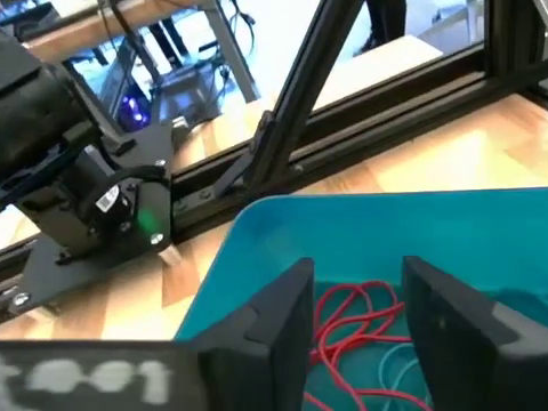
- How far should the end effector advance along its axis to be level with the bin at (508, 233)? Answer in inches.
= 2.2
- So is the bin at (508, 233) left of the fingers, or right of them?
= right
